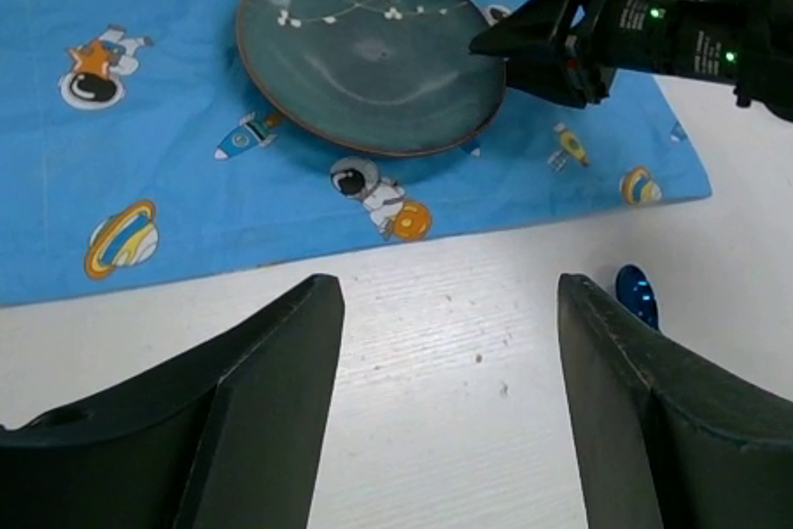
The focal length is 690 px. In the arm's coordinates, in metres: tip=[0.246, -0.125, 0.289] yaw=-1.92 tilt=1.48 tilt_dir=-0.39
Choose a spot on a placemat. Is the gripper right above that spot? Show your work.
Placemat: at (172, 193)
Where the gripper would land: (287, 511)
Error right in the picture: about -0.099 m
Error up in the picture: about 0.185 m
Picture right, in the arm's axes = (cos(yaw), sin(yaw)) = (cos(-1.92), sin(-1.92)) = (-0.342, -0.940)
Picture up, in the arm's axes = (-sin(yaw), cos(yaw)) = (0.940, -0.342)
Move = error right * picture right + error up * picture up = -0.099 * (-0.342, -0.940) + 0.185 * (0.940, -0.342) = (0.208, 0.030) m
Target = tip + move = (0.246, -0.125) + (0.208, 0.030) = (0.454, -0.095) m
Distance to move = sqrt(0.208^2 + 0.030^2) = 0.210 m
Lined up (within 0.02 m)? 0.210 >= 0.02, so no
